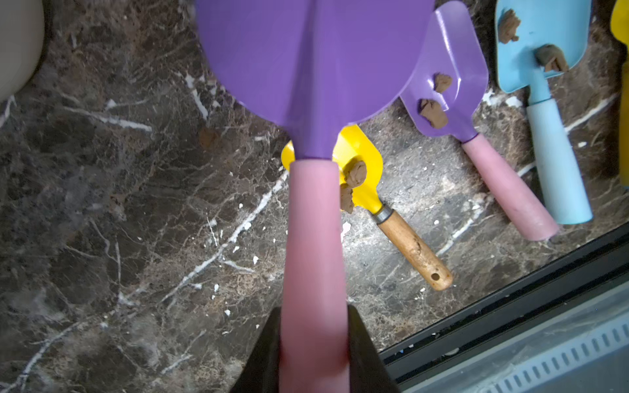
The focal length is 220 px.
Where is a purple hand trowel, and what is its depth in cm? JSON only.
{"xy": [315, 62], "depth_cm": 7.3}
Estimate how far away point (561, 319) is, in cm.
23.5
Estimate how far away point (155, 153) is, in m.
0.21
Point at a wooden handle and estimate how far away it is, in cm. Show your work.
Pixel: (400, 233)
Opposite edges: (387, 218), (448, 287)
Span in the image = sqrt((448 - 387)^2 + (287 - 218)^2) = 92 px
Physical span ≈ 7.9 cm
Distance from the camera = focal length * physical span / span in the image = 220 * 7.9 / 92 = 18.9 cm
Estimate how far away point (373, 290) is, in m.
0.24
